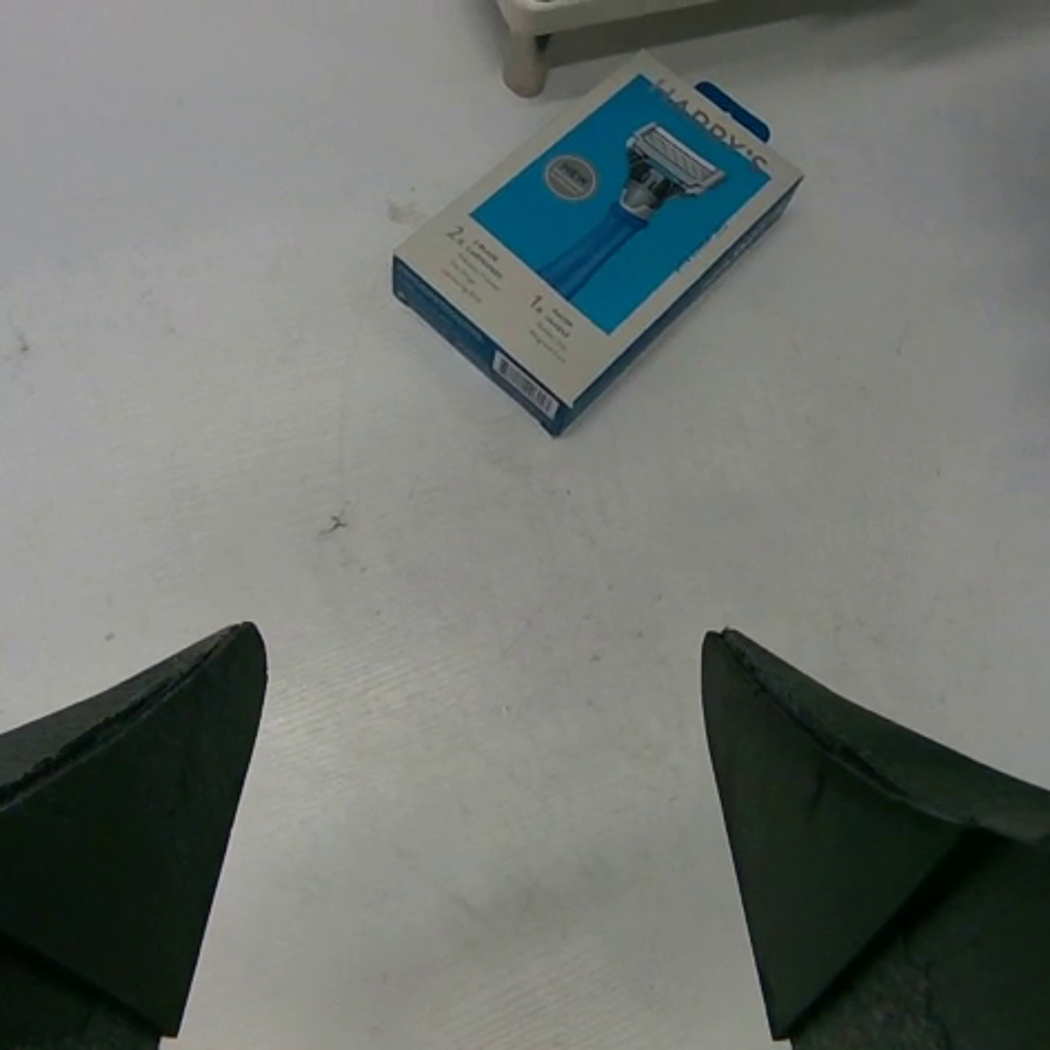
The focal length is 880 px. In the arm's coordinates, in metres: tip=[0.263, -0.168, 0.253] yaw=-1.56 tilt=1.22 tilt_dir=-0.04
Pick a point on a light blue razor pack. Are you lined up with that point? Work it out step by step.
Light blue razor pack: at (591, 238)
Going straight down, the gripper lands at: (431, 761)
Offset right in the image ≈ 0.063 m
Offset up in the image ≈ 0.242 m
Image right, in the arm's axes = (cos(yaw), sin(yaw)) = (cos(-1.56), sin(-1.56)) = (0.011, -1.000)
Image up, in the arm's axes = (-sin(yaw), cos(yaw)) = (1.000, 0.011)
Move = offset right × image right + offset up × image up = 0.063 × (0.011, -1.000) + 0.242 × (1.000, 0.011) = (0.243, -0.060) m
New position = tip + move = (0.263, -0.168) + (0.243, -0.060) = (0.506, -0.228) m
Length of the move = √(0.243² + (-0.060)²) = 0.250 m
Lined up (within 0.02 m)? 0.250 ≥ 0.02, so no
